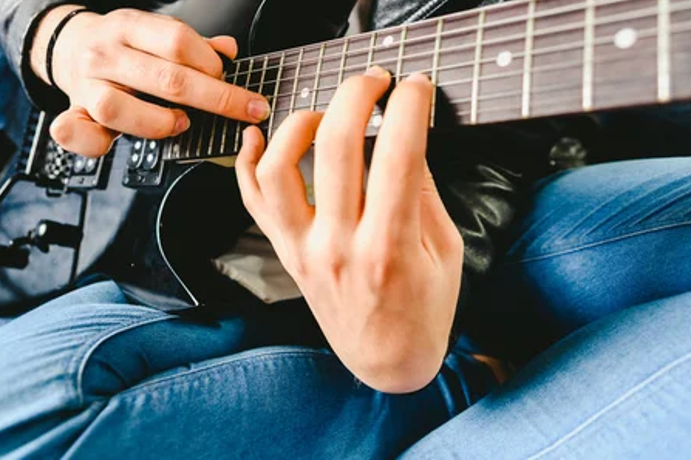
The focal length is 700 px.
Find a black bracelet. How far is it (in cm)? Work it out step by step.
Pixel: (53, 43)
Edge pixels: (50, 84), (73, 10)
Span in the image = sqrt((73 - 50)^2 + (84 - 10)^2) = 77 px
Real span: about 5.3 cm
Distance from the camera = focal length * real span / span in the image = 700 * 5.3 / 77 = 48.2 cm
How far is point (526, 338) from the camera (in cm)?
47.2
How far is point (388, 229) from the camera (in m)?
0.298
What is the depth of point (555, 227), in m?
0.452
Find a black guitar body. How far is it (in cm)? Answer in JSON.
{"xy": [158, 192], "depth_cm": 45.5}
